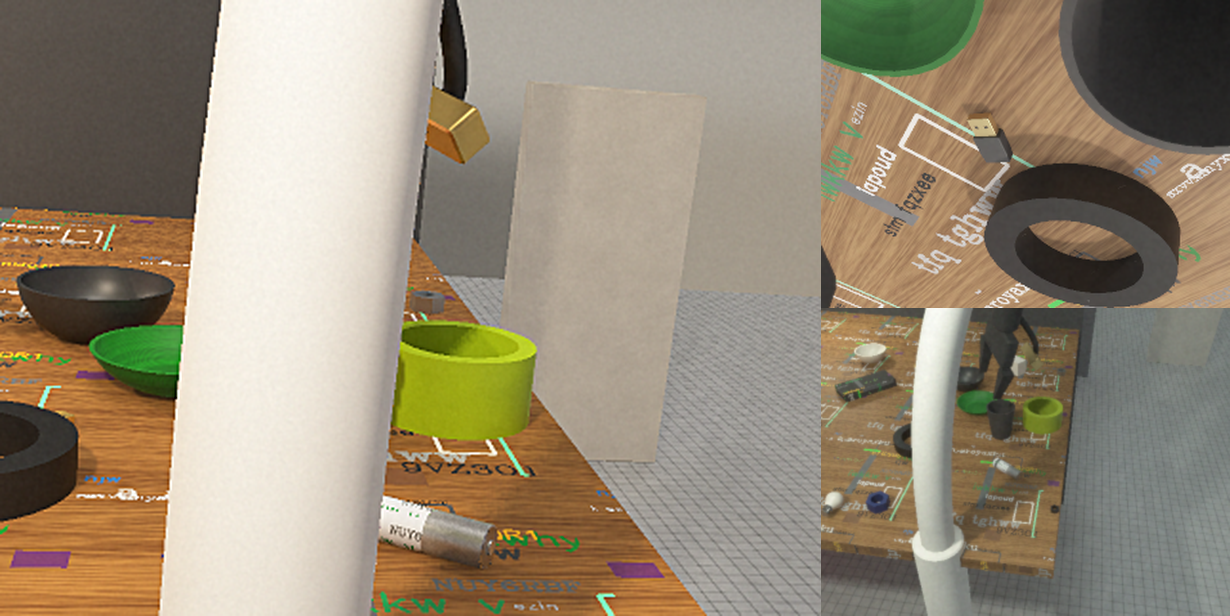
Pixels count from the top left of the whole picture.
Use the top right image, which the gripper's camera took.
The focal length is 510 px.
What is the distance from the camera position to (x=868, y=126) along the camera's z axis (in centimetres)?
29.1

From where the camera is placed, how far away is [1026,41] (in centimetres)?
22.0

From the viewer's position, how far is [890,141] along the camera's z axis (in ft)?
0.972

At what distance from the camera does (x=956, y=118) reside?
0.877 ft

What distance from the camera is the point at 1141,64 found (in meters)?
0.146

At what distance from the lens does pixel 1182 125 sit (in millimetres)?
137

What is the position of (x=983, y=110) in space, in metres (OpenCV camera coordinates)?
(-0.021, -0.022, 0.258)

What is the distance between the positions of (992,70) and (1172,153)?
0.095m

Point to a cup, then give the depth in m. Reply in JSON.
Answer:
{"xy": [1221, 24], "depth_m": 0.156}

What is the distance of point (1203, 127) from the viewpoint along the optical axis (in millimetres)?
136

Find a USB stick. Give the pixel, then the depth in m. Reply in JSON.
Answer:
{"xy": [990, 138], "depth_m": 0.261}

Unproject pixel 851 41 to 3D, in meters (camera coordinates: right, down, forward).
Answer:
(-0.074, -0.048, 0.224)

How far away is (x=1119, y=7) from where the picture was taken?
0.146 m
